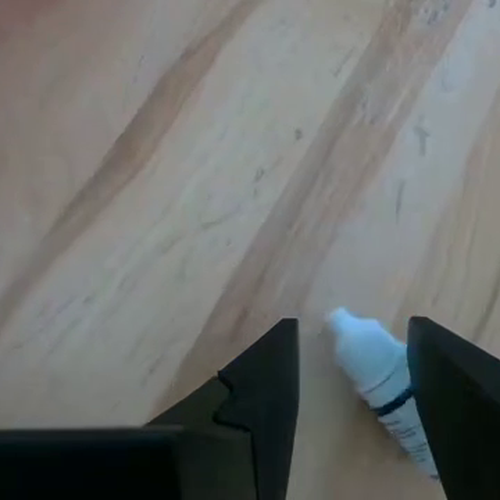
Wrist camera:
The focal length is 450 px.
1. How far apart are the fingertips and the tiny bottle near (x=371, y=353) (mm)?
Approximately 8 millimeters
